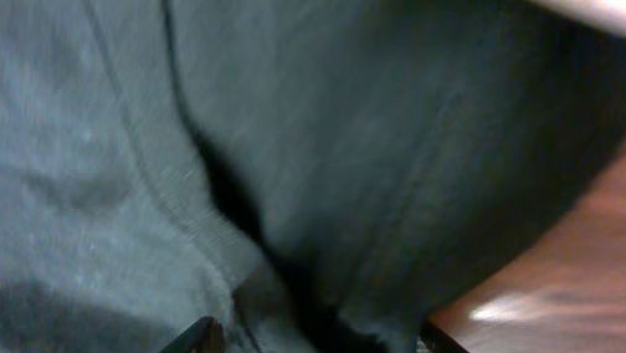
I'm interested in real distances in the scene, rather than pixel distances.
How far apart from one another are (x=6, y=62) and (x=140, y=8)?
0.053 m

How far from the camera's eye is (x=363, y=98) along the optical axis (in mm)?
80

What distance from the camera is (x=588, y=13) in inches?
2.42

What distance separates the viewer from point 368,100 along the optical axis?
80 millimetres

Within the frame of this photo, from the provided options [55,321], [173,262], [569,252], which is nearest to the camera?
[569,252]

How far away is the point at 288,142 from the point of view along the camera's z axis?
89mm

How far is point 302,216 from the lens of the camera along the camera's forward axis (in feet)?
0.309

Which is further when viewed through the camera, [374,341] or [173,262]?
[173,262]

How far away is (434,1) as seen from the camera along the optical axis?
6.9 cm

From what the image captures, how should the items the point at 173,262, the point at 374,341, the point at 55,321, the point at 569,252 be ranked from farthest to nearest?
the point at 55,321 → the point at 173,262 → the point at 374,341 → the point at 569,252

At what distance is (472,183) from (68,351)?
0.167m

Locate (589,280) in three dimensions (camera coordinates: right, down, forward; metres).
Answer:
(0.052, 0.020, 0.075)

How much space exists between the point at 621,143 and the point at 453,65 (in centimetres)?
3.0

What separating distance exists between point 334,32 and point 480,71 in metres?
0.027

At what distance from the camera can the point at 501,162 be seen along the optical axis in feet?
0.244

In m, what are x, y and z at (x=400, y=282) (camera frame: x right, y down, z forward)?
(0.020, 0.024, 0.090)

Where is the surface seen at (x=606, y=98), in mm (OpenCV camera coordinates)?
(47, -12, 64)

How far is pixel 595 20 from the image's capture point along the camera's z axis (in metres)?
0.062

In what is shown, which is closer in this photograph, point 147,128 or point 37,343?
point 147,128

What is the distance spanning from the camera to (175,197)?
0.347ft

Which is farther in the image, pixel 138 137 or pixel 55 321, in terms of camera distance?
pixel 55 321

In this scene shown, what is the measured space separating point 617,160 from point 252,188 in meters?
0.072

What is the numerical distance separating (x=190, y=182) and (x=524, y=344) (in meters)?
0.086
